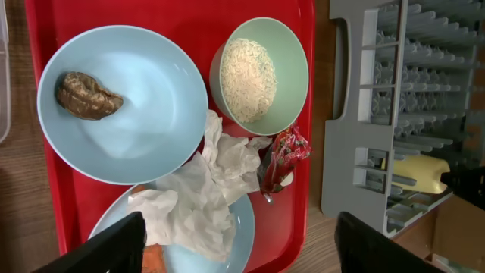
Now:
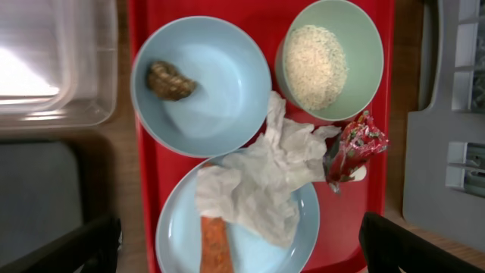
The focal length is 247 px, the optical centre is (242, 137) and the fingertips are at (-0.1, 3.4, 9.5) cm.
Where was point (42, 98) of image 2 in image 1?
out of view
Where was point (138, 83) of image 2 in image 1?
[46, 100]
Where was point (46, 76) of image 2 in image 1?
out of view
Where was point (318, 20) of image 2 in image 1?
[251, 34]
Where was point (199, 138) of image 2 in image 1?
[129, 158]
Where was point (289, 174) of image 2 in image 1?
[226, 190]
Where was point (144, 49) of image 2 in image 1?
[53, 61]
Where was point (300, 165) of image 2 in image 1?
[237, 180]
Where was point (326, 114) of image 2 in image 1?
[260, 129]
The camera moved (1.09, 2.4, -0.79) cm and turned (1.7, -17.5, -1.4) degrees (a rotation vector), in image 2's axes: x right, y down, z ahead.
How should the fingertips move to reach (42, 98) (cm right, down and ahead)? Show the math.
Same point in image 1: out of view, so can't triangulate
Depth ≈ 21.6 cm
Right of the camera ≈ -17.9 cm
Down from the camera ≈ -3.4 cm
Offset = (right, down, depth) - fingertips = (-17.9, -3.4, 21.6) - (-0.1, 3.4, 9.5) = (-17.8, -6.8, 12.1) cm
Between the fingers? no
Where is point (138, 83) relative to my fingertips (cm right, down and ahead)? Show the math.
Same point in image 1: (46, 100)
Lens distortion: small
Corrected for the turn = (46, 100) rotated by (-1.7, 17.5, 1.4) degrees = (149, 110)
Shift in y = 110 - 83 = 27 px
Pixels from centre = 110 - 137 = -27 px
Depth = (focal length × move down - pixels from centre × move ahead) / shift = (247 × 2.4 - (-27) × (-0.79)) / 27 = (592.8 - 21.33) / 27 = 571.47 / 27 = 21.2 cm
Right of the camera ≈ -9.1 cm
Down from the camera ≈ -4.7 cm
Offset = (right, down, depth) - fingertips = (-9.1, -4.7, 21.2) - (-0.1, 3.4, 9.5) = (-9.0, -8.1, 11.7) cm
Between the fingers? no
